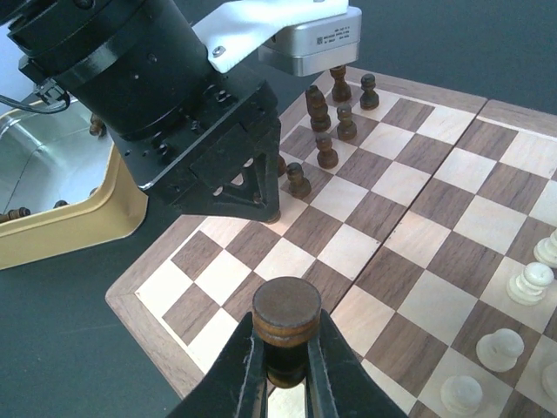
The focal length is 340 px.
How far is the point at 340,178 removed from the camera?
0.248 metres

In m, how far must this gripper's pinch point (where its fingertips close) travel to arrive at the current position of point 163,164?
0.077

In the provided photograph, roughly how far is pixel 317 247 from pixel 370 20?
12.39 inches

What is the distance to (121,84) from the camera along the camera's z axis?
125 mm

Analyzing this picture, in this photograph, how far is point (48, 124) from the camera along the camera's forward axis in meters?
0.416

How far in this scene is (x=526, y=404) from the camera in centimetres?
15.0

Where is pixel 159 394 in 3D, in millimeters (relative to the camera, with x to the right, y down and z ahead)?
(-76, 121, 221)

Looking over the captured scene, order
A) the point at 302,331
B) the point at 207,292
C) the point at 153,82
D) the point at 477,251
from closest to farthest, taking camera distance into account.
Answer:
the point at 302,331 → the point at 153,82 → the point at 477,251 → the point at 207,292

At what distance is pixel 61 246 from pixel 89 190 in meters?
0.074

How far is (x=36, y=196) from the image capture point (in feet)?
1.245

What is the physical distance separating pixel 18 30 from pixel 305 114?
221mm

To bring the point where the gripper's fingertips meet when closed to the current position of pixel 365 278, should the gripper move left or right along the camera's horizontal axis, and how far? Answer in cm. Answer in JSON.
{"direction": "right", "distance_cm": 5.1}

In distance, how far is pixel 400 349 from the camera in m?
0.175

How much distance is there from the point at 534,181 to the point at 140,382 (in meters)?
0.285

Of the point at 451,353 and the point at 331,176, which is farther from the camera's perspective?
the point at 331,176

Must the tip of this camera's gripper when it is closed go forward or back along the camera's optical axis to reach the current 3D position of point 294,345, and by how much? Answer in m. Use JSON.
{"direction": "back", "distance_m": 0.021}

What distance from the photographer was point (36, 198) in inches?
14.87

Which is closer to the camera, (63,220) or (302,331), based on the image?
(302,331)

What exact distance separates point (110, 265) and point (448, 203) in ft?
0.890

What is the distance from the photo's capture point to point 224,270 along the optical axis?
232mm

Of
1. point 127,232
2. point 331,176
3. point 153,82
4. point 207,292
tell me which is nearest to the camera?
point 153,82

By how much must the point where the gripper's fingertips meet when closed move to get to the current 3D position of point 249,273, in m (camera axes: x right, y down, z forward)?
(-0.020, 0.009, 0.130)

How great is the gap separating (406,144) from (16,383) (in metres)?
0.343

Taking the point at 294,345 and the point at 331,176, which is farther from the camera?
the point at 331,176

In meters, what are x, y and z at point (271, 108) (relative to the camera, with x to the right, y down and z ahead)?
(-0.001, -0.041, 0.138)

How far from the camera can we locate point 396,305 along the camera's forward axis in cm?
18.8

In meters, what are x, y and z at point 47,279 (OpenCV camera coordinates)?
(-0.208, 0.064, 0.308)
